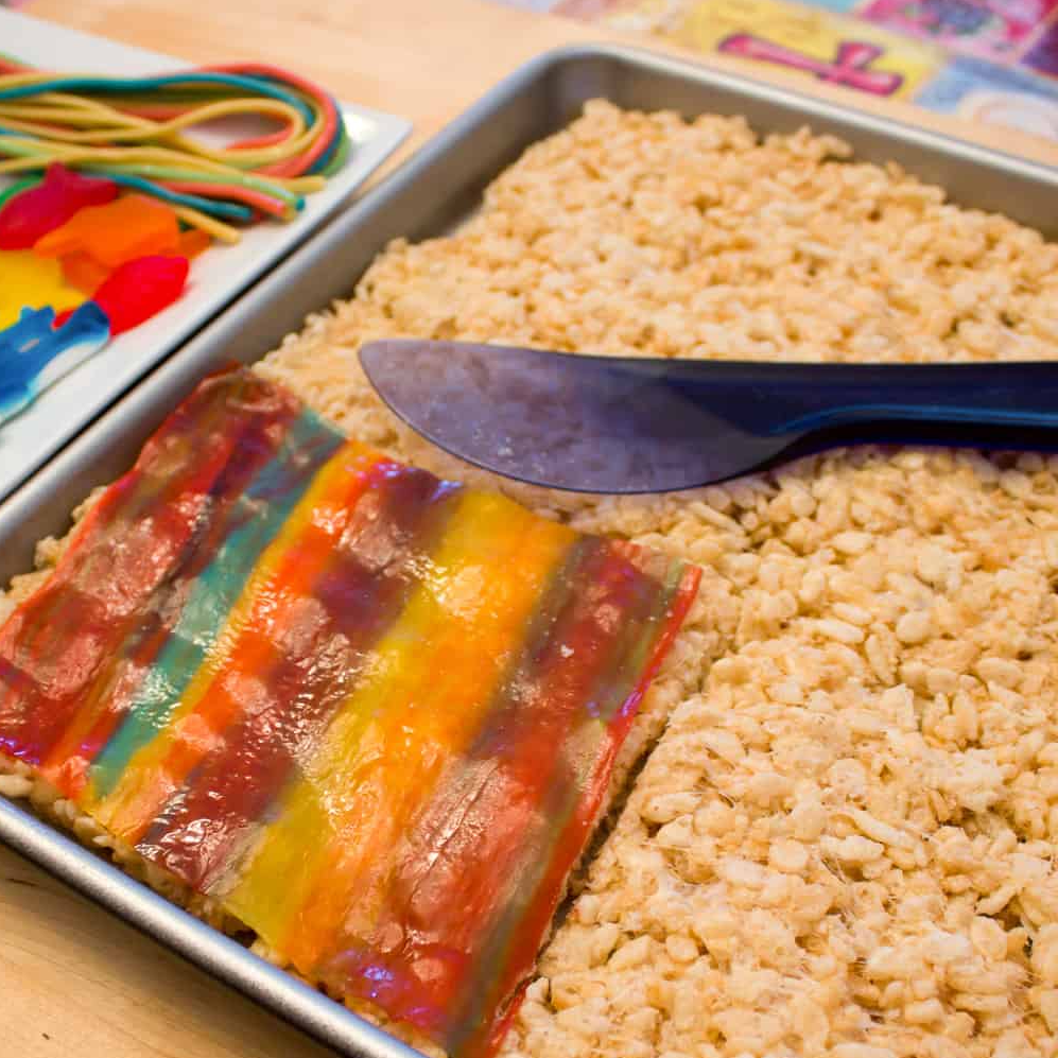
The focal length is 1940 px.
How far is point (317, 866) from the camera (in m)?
0.345
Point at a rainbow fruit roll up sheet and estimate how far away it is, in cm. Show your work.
Position in the image: (336, 703)
Endpoints: (66, 550), (586, 839)
Span in pixels = √((586 − 66)² + (839 − 550)²) = 595 px
Physical span ≈ 11.1 cm
Depth = focal length × physical span ÷ span in pixels = 1940 × 11.1 ÷ 595 = 36.2 cm
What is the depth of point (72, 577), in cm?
38.3
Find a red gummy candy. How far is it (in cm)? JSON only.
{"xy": [47, 207], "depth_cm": 45.8}
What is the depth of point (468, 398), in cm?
40.8
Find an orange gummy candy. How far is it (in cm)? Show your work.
Position in the image: (115, 231)
Endpoints: (33, 245), (177, 222)
Span in pixels = √((177 − 33)² + (245 − 222)²) = 146 px
Physical span ≈ 3.4 cm
Depth = focal length × physical span ÷ span in pixels = 1940 × 3.4 ÷ 146 = 45.2 cm
